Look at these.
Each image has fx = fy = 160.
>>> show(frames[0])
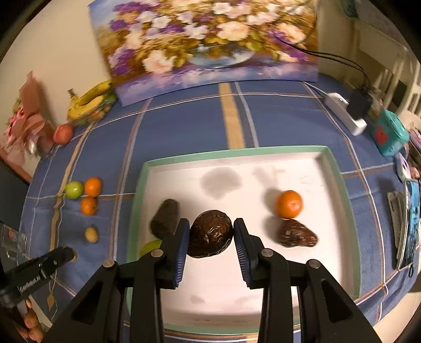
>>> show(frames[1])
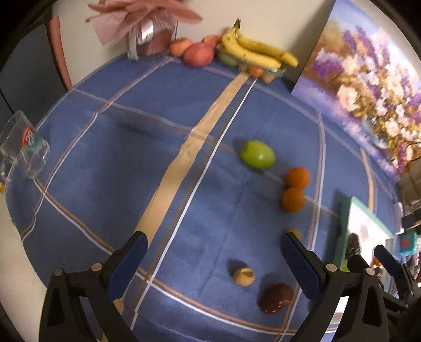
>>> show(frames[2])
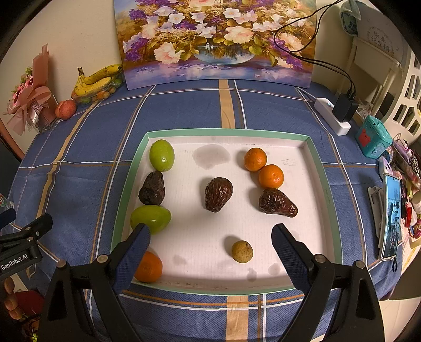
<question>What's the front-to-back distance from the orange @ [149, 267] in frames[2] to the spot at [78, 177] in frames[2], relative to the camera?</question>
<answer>Roughly 10.1 cm farther from the camera.</answer>
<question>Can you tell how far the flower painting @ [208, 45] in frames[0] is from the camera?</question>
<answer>Approximately 28.5 cm.</answer>
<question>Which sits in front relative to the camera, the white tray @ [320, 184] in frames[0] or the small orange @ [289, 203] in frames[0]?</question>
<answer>The small orange is the nearer one.</answer>
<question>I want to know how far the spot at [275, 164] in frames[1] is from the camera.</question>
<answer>24.2 cm, roughly.</answer>
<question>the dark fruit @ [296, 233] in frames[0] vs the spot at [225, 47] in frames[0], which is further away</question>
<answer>That's the spot at [225, 47] in frames[0].</answer>
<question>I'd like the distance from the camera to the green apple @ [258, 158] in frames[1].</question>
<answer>That's 20.9 cm.</answer>
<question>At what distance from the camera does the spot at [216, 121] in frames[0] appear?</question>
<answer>28.5 cm from the camera.</answer>
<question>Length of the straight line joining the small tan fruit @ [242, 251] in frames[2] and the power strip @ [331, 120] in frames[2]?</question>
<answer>Looks like 36.5 cm.</answer>
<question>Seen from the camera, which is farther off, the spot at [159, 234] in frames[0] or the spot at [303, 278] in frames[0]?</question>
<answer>The spot at [159, 234] in frames[0] lies farther out.</answer>
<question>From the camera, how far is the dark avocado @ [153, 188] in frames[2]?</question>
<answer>Roughly 19.4 cm.</answer>
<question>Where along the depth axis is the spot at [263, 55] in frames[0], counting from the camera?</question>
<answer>Approximately 29.7 cm.</answer>
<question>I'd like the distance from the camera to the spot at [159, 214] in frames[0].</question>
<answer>Looks like 19.2 cm.</answer>
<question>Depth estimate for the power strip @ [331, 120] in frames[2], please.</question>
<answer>Maybe 28.7 cm.</answer>
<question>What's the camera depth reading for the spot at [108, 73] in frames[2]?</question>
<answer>35.3 cm, roughly.</answer>
